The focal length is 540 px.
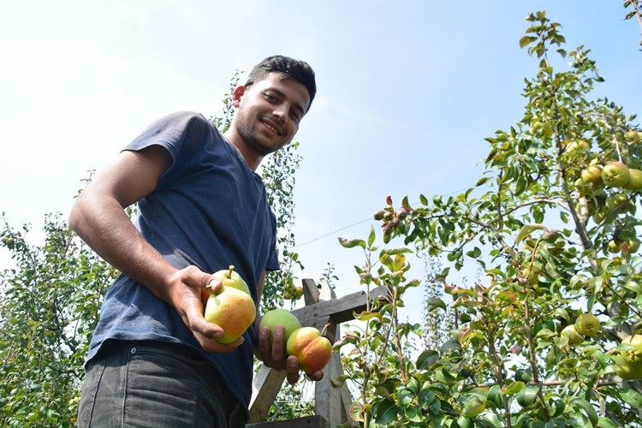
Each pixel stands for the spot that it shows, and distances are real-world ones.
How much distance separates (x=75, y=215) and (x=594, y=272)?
6.29 ft

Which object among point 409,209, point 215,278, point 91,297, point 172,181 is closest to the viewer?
point 215,278

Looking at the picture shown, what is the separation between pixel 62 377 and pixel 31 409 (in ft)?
1.43

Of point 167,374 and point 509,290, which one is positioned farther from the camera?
point 509,290

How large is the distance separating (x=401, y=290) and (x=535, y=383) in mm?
432

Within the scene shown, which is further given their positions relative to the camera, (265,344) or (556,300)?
(556,300)

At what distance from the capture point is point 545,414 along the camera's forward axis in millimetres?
1344

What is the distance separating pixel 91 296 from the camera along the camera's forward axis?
4.00 m

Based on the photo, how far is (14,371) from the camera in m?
4.18

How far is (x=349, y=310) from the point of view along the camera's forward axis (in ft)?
7.98

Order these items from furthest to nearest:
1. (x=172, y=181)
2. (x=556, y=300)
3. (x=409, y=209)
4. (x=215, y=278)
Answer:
1. (x=409, y=209)
2. (x=556, y=300)
3. (x=172, y=181)
4. (x=215, y=278)

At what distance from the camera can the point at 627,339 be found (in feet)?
6.32

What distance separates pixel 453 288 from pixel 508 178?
3.45 ft

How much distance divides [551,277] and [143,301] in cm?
151

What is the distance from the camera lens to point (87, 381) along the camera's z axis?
121 cm

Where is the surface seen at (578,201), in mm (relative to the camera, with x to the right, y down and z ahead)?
(1250, -60, 2633)

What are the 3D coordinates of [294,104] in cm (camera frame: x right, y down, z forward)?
(-9, -38, 190)

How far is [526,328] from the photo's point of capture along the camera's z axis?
4.81 ft

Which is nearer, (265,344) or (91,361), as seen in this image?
(91,361)

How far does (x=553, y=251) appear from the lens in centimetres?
206

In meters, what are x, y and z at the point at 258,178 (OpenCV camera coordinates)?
(-0.20, -0.12, 1.77)

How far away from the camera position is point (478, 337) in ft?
5.45

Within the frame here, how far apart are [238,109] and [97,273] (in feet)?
8.69
